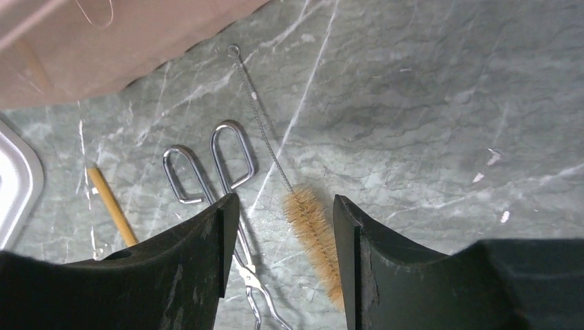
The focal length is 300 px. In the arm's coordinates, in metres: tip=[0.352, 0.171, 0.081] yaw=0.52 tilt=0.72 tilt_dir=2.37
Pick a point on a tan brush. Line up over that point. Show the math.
Tan brush: pixel (303, 206)
Where the gripper would land: (313, 171)
Offset right in the picture ≈ -0.006 m
Offset up in the picture ≈ -0.024 m
Picture right, in the arm's axes = (cos(yaw), sin(yaw)) = (cos(0.52), sin(0.52)) = (0.868, 0.497)
Picture up, in the arm's axes = (-sin(yaw), cos(yaw)) = (-0.497, 0.868)
Move = offset right × picture right + offset up × picture up = -0.006 × (0.868, 0.497) + (-0.024) × (-0.497, 0.868) = (0.007, -0.024) m
Target = tip + move = (0.352, 0.171) + (0.007, -0.024) = (0.359, 0.147) m
Length of the move = √(0.007² + (-0.024)²) = 0.025 m
Lined up before moving (within 0.02 m)? 0.025 ≥ 0.02, so no
